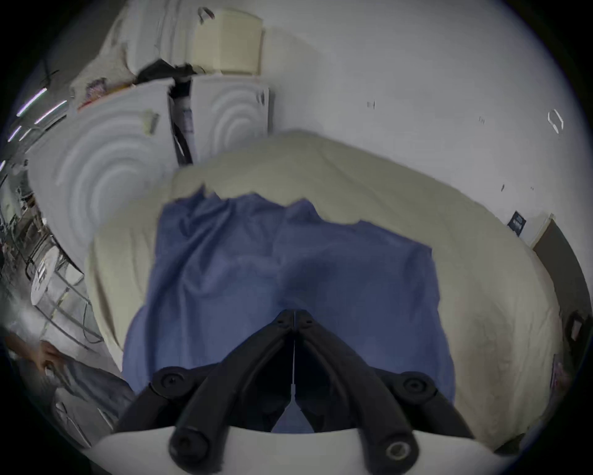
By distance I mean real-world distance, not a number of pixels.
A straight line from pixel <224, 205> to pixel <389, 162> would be 0.557 m long.
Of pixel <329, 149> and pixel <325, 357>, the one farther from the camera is pixel <329, 149>.
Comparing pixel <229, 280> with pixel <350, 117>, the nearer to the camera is pixel <229, 280>.
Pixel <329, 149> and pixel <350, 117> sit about 0.519 m from each other.
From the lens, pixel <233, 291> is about 0.185 m away.
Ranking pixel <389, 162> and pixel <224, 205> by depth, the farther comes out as pixel <389, 162>.
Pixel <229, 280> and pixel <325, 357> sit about 0.159 m from each other.
